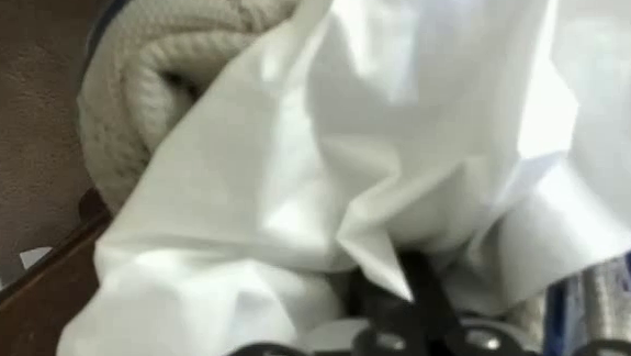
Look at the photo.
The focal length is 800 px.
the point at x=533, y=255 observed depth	15.4 cm
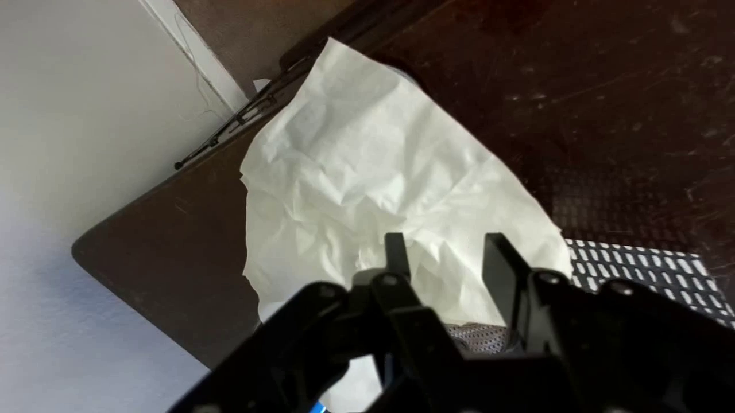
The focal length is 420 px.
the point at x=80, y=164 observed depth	78.5 cm
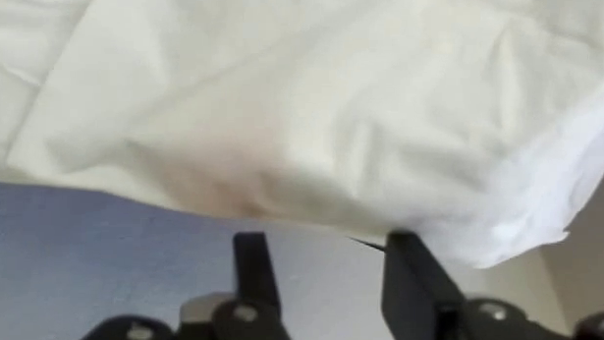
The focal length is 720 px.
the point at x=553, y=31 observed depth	16.4 cm
